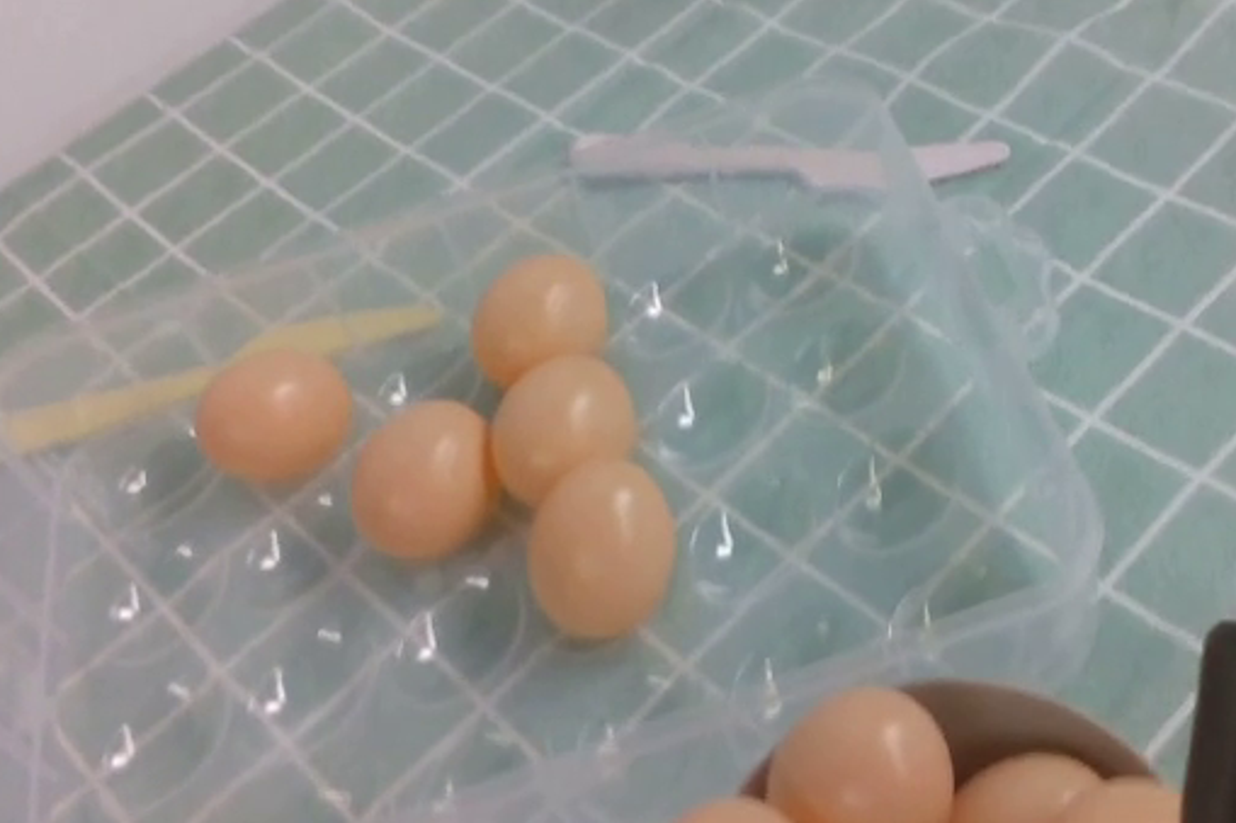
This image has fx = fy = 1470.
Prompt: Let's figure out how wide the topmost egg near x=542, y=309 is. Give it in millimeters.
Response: roughly 46 mm

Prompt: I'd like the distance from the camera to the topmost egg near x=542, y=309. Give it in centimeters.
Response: roughly 47.5 cm

